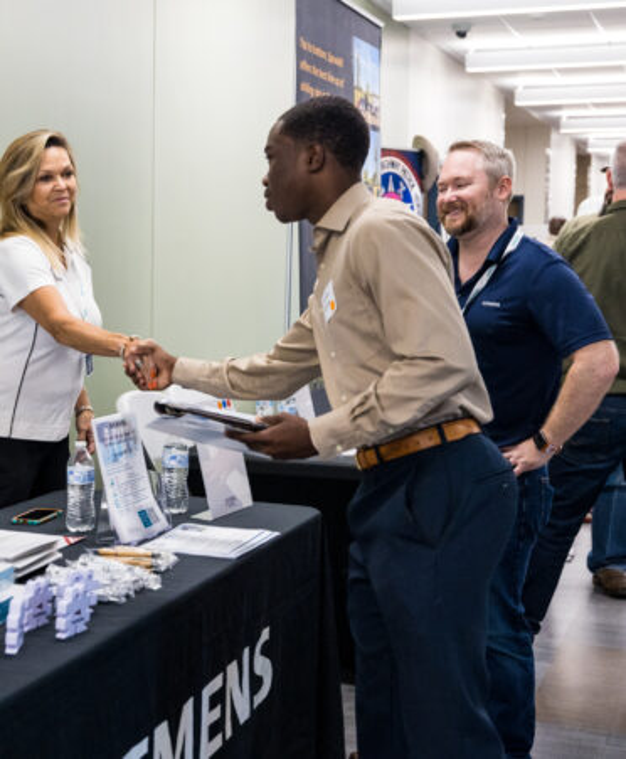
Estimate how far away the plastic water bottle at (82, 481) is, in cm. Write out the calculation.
Opposite edges: (80, 440), (80, 533)
Physical size parallel to the image plane ≈ 19.9 cm
Size in the image = 533 - 440 = 93 px
Focal length ≈ 1010 px
Distance from the camera = focal length × physical size / size in the image = 1010 × 19.9 / 93 = 216.1 cm
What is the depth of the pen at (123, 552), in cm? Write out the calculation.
Opposite edges: (96, 552), (155, 552)
Physical size parallel to the image plane ≈ 11.1 cm
Size in the image = 155 - 96 = 59 px
Distance from the camera = focal length × physical size / size in the image = 1010 × 11.1 / 59 = 190.0 cm
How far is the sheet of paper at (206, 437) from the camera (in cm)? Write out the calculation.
Opposite edges: (147, 423), (264, 455)
Physical size parallel to the image plane ≈ 22.1 cm
Size in the image = √((264 - 147)² + (455 - 423)²) = 121 px
Distance from the camera = focal length × physical size / size in the image = 1010 × 22.1 / 121 = 184.5 cm
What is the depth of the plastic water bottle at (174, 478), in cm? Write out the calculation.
Opposite edges: (175, 442), (174, 514)
Physical size parallel to the image plane ≈ 17.1 cm
Size in the image = √((175 - 174)² + (514 - 442)²) = 72 px
Distance from the camera = focal length × physical size / size in the image = 1010 × 17.1 / 72 = 239.9 cm
